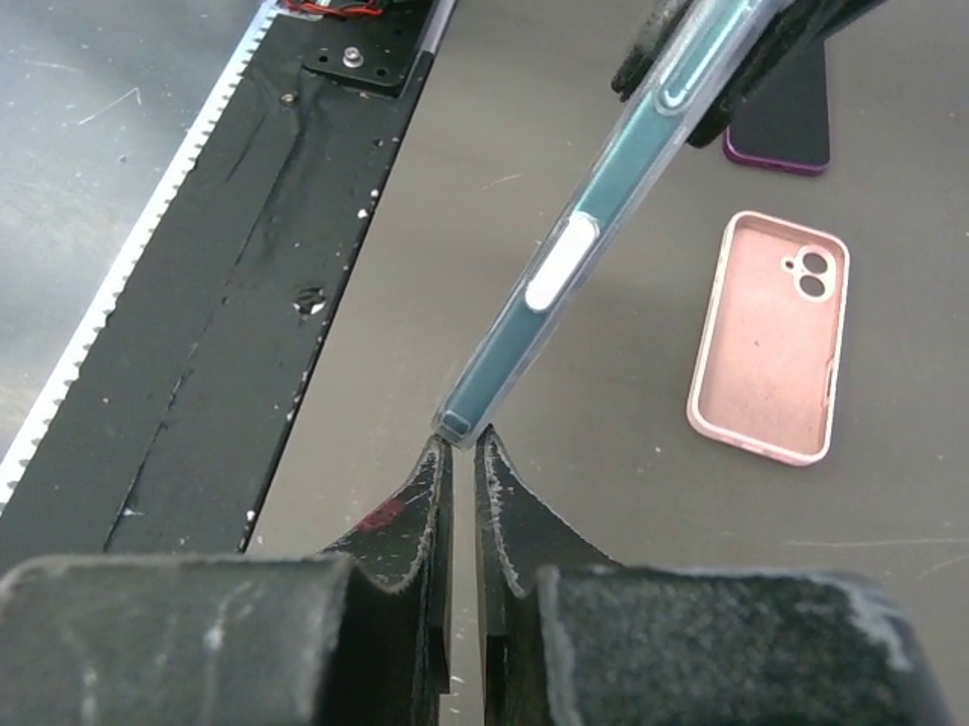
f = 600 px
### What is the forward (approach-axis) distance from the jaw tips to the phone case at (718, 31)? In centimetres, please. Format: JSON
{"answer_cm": 1.6}

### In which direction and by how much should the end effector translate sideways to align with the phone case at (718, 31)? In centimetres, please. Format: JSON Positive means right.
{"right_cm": 3.9}

